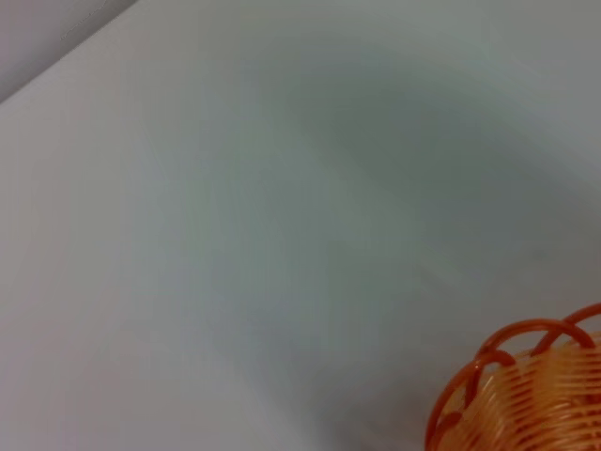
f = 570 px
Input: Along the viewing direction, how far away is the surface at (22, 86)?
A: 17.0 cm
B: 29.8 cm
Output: B: 29.8 cm
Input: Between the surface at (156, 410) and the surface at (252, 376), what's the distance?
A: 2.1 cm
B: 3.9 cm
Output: B: 3.9 cm
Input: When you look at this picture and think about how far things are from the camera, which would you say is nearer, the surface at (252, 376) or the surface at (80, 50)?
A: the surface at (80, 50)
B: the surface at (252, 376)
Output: B: the surface at (252, 376)
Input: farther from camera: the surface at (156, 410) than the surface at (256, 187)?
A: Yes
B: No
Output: B: No
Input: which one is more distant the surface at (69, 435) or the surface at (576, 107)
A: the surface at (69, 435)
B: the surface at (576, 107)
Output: B: the surface at (576, 107)
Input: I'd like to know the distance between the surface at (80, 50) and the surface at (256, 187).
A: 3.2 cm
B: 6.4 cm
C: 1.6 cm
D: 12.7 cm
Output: D: 12.7 cm
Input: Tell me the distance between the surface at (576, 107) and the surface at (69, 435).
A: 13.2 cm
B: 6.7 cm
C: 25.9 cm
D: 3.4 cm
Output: C: 25.9 cm
